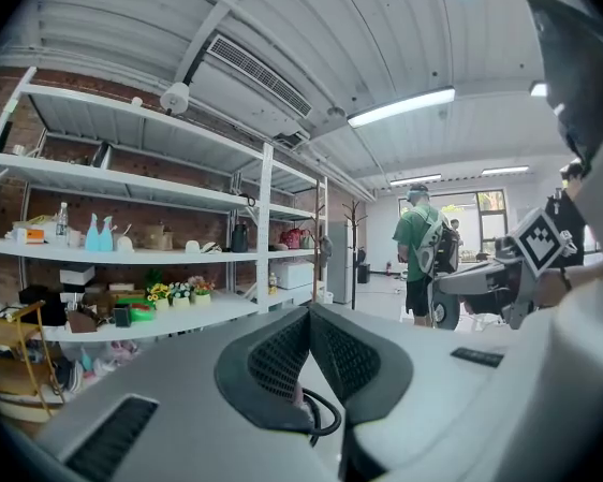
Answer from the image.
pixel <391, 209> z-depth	16.1 feet.
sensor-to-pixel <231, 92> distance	3.7 feet.
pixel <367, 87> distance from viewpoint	4.3 feet.
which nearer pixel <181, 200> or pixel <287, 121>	Pixel <181, 200>.
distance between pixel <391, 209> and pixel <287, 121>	15.0 feet.
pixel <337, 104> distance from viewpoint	4.6 feet.
